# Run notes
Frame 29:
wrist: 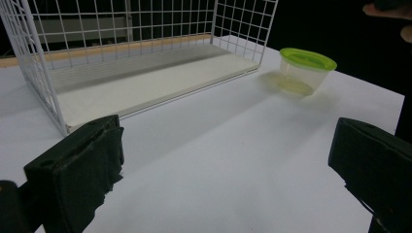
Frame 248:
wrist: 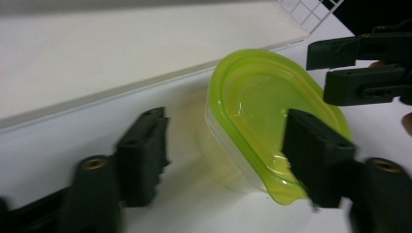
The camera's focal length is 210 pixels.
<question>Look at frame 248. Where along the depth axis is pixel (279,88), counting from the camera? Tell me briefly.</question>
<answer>It's roughly 0.149 metres from the lens.</answer>
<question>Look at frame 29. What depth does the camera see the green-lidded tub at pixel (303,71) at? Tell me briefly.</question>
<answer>0.372 metres from the camera.</answer>
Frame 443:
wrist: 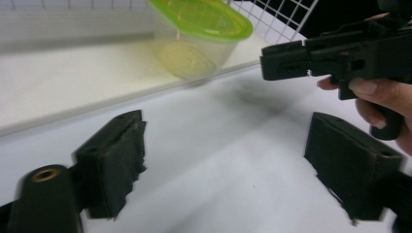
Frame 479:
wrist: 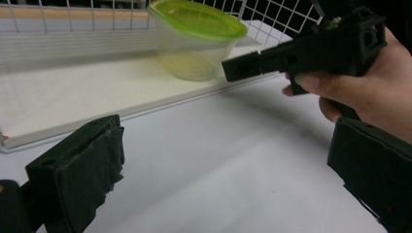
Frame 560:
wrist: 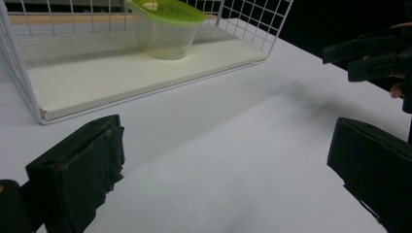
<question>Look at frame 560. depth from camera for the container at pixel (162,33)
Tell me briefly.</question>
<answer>Somewhere near 0.278 metres.</answer>
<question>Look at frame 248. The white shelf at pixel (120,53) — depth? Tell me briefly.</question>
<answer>It's roughly 0.164 metres from the lens.</answer>
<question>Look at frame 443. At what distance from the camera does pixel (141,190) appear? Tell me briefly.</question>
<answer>Looks like 0.148 metres.</answer>
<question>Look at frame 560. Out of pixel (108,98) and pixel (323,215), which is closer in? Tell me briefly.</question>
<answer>Looks like pixel (323,215).</answer>
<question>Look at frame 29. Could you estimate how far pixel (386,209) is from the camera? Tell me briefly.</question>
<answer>Depth: 0.065 metres.</answer>
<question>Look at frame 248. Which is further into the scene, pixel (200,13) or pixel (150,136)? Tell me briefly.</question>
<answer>Pixel (200,13) is further away.</answer>
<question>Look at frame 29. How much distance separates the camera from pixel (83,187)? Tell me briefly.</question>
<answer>It's 0.063 metres away.</answer>
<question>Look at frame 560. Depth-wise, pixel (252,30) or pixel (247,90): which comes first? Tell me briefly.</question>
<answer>Pretty sure it's pixel (247,90).</answer>
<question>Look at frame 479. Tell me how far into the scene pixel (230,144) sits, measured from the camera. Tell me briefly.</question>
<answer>0.205 metres from the camera.</answer>
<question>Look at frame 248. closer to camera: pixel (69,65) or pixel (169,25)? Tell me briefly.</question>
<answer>Looks like pixel (69,65).</answer>
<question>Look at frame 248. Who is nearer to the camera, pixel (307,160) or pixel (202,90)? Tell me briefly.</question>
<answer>Pixel (307,160), it seems.</answer>
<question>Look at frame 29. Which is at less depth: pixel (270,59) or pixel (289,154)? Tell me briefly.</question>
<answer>Looks like pixel (289,154).</answer>
